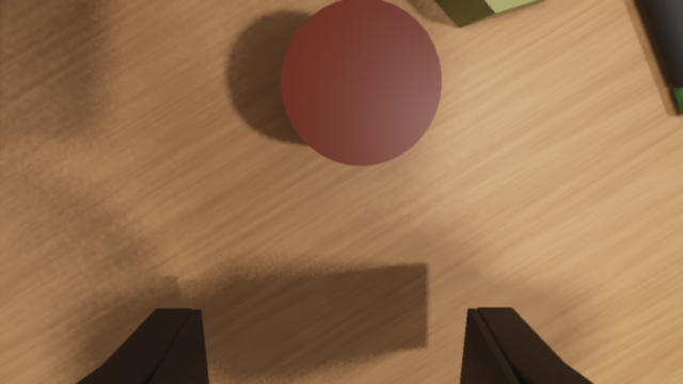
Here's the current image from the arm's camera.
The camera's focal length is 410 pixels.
what's the in-plane offset to the spot at [455, 382] from the tool tip's line
No need to be exact.
The in-plane displacement between the gripper axis and the spot at [455, 382] amounts to 33 mm right and 24 mm down.

The spot at [12, 94], the spot at [85, 225]: which is nearer to the fingertips?
Between the spot at [12, 94] and the spot at [85, 225], the closer to the fingers is the spot at [85, 225].

how far to the cap at [361, 81] from gripper tips in each direction
No need to be exact.
To bring the fingertips to the cap at [361, 81], the gripper must move 5 mm right, 56 mm up and 1 mm back.

Forward gap along the tool axis between gripper tips and the spot at [455, 382]? No need to be exact.
Along the gripper's pointing direction, the spot at [455, 382] lies ahead of the fingertips by 19 mm.

